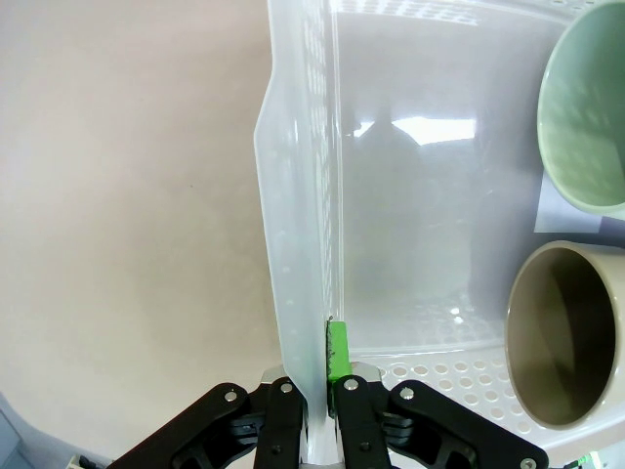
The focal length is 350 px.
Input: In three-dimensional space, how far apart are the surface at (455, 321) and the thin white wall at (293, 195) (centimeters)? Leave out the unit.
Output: 15.8
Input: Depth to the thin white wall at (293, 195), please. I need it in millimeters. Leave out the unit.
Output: 85
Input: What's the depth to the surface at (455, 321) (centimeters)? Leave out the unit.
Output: 19.9
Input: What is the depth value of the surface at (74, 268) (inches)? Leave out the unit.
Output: 8.1
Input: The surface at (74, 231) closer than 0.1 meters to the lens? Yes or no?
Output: no
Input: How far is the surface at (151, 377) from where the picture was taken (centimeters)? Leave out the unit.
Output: 23.9
